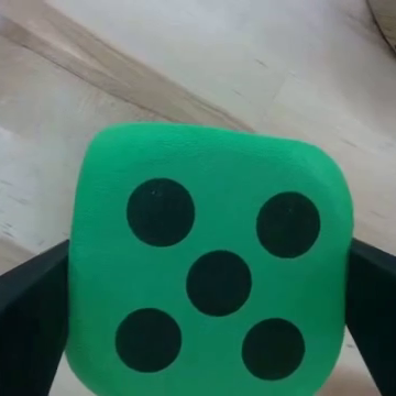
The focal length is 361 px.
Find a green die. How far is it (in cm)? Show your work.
Position in the image: (212, 276)
Opposite edges: (71, 257), (345, 267)
Apparent size = sqrt((345 - 71)^2 + (267 - 257)^2) = 274 px
Real size ≈ 7.1 cm
Distance = focal length * real size / apparent size = 361 * 7.1 / 274 = 9.4 cm
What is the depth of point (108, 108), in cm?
16.3
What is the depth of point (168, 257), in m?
0.091
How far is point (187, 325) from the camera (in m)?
0.093
